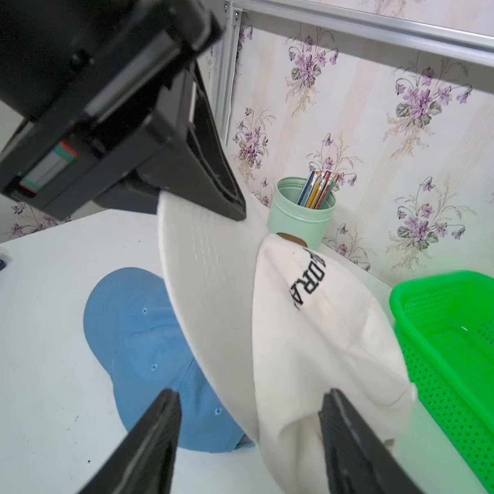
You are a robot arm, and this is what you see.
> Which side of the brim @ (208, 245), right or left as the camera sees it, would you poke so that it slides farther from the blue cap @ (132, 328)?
left
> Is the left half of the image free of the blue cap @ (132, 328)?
no
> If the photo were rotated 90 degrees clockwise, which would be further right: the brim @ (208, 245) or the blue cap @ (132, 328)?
the brim
